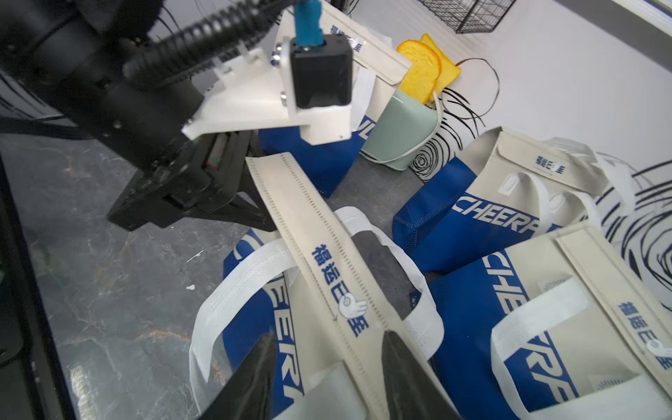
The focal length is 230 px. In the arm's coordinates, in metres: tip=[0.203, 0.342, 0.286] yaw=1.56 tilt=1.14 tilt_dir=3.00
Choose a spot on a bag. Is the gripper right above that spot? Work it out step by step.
Bag: pixel (477, 210)
Going straight down, the gripper lands at: (271, 384)
Gap right in the image: about 0.250 m
Gap up in the image: about 0.191 m
Image right, in the arm's axes = (cos(yaw), sin(yaw)) = (cos(1.56), sin(1.56)) = (0.011, 1.000)
Image up, in the arm's axes = (-sin(yaw), cos(yaw)) = (-1.000, 0.011)
Move = gap right * image right + gap up * image up = 0.250 * (0.011, 1.000) + 0.191 * (-1.000, 0.011) = (-0.188, 0.252) m
Target = tip + move = (0.203, 0.342) + (-0.188, 0.252) = (0.015, 0.594) m
Distance to move = sqrt((-0.188)^2 + 0.252^2) = 0.314 m
Lined up (within 0.02 m)? 0.314 >= 0.02, so no
